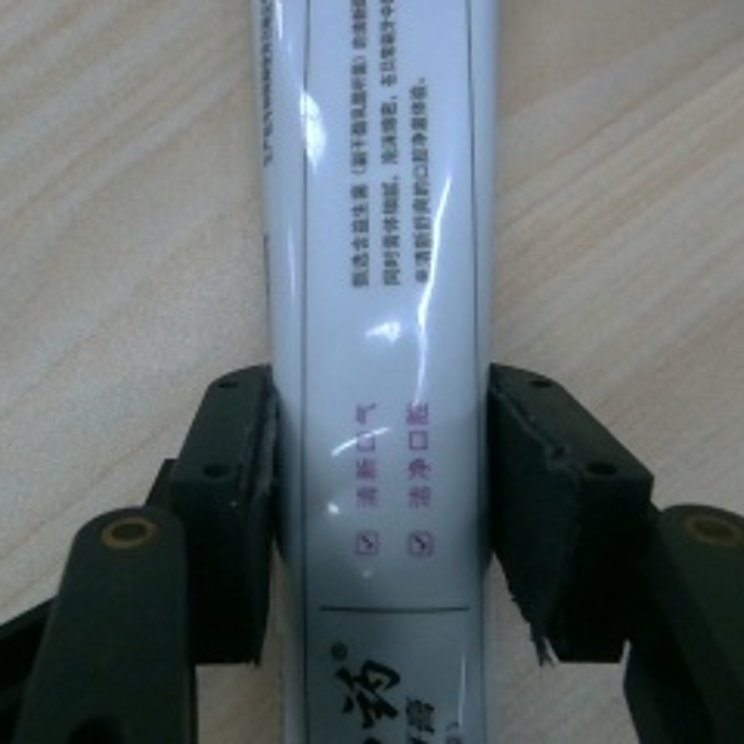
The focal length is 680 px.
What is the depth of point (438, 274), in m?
0.079
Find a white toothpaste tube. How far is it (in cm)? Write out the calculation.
Location: (423, 116)
Opposite edges: (274, 372), (485, 372)
Size in pixels = 485 - 274 = 211 px
Physical size ≈ 2.5 cm
Depth = focal length * physical size / size in pixels = 680 * 2.5 / 211 = 8.1 cm
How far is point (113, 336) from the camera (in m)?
0.113
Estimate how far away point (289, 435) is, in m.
0.082
